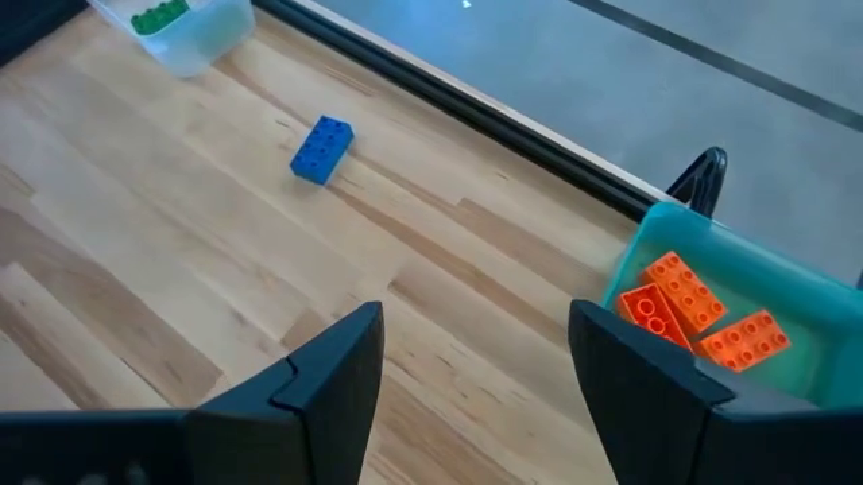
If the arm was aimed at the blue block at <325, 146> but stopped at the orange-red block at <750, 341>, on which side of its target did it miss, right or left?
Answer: right
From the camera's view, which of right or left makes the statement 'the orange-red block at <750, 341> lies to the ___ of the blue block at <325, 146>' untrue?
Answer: left
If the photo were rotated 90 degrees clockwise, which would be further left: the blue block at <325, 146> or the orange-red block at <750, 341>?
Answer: the orange-red block
